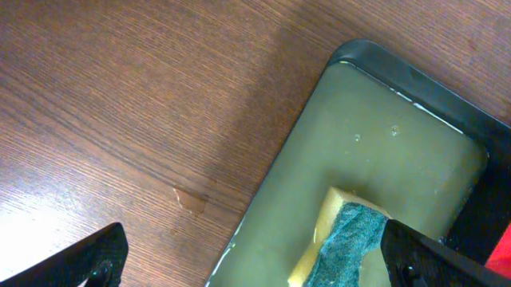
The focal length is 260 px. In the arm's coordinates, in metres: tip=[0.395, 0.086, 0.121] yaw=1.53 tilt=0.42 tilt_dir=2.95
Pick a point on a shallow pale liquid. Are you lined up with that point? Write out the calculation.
Shallow pale liquid: pixel (368, 146)
Spot straight below the gripper: (245, 176)
Gap right in the image ~ 0.109 m
Gap up in the image ~ 0.027 m
Image right, in the arm's axes = (cos(yaw), sin(yaw)) = (cos(1.53), sin(1.53)) = (0.041, 0.999)
Image up, in the arm's axes = (-sin(yaw), cos(yaw)) = (-0.999, 0.041)
Move = gap right * image right + gap up * image up = 0.109 * (0.041, 0.999) + 0.027 * (-0.999, 0.041) = (-0.023, 0.110) m
Goal = tip + move = (0.395, 0.086) + (-0.023, 0.110) = (0.372, 0.196) m
Distance to move = sqrt((-0.023)**2 + 0.110**2) = 0.112 m
Lined up (within 0.02 m)? 0.112 >= 0.02, so no
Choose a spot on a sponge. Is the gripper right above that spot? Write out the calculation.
Sponge: pixel (352, 219)
Spot straight below the gripper: (245, 176)
Gap right in the image ~ 0.084 m
Gap up in the image ~ -0.030 m
Image right, in the arm's axes = (cos(yaw), sin(yaw)) = (cos(1.53), sin(1.53)) = (0.041, 0.999)
Image up, in the arm's axes = (-sin(yaw), cos(yaw)) = (-0.999, 0.041)
Move = gap right * image right + gap up * image up = 0.084 * (0.041, 0.999) + (-0.030) * (-0.999, 0.041) = (0.033, 0.083) m
Goal = tip + move = (0.395, 0.086) + (0.033, 0.083) = (0.428, 0.169) m
Distance to move = sqrt(0.033**2 + 0.083**2) = 0.089 m
Lined up (within 0.02 m)? 0.089 >= 0.02, so no
